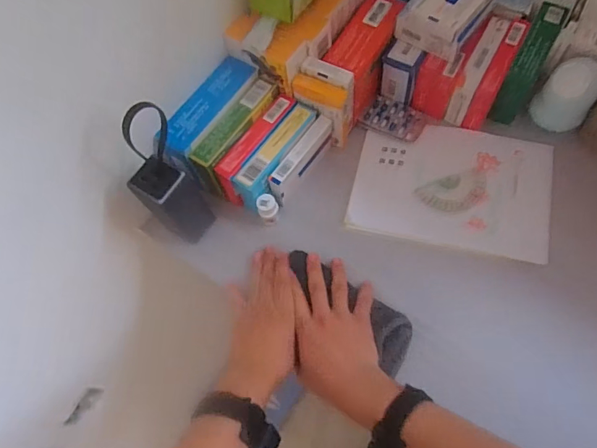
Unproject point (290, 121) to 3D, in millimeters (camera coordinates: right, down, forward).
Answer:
(-9, -131, 554)

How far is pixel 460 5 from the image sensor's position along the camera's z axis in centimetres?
52.6

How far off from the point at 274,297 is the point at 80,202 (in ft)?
0.83

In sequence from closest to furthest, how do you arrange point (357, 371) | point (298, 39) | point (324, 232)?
point (357, 371) < point (298, 39) < point (324, 232)

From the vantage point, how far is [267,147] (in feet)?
1.78

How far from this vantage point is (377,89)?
62.7 cm

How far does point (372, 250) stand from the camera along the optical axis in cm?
56.2

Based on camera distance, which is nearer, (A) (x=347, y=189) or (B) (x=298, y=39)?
(B) (x=298, y=39)

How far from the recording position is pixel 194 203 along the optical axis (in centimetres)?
58.5

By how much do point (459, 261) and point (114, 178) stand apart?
43.4 cm

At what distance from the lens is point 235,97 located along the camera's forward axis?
1.791ft

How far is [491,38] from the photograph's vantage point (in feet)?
1.88

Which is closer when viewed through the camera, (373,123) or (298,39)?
(298,39)

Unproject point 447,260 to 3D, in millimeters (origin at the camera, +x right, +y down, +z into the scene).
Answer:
(190, 47, 547)

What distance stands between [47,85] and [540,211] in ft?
1.90

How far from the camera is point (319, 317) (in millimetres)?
500

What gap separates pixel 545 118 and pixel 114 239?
584 mm

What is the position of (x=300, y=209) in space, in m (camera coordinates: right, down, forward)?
(0.003, -0.019, 0.592)

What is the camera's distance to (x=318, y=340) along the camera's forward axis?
478 millimetres

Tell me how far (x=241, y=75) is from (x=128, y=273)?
31.3 cm

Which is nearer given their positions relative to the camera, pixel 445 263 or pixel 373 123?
pixel 445 263

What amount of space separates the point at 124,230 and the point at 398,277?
0.36 metres

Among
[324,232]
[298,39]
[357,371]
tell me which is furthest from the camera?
[324,232]
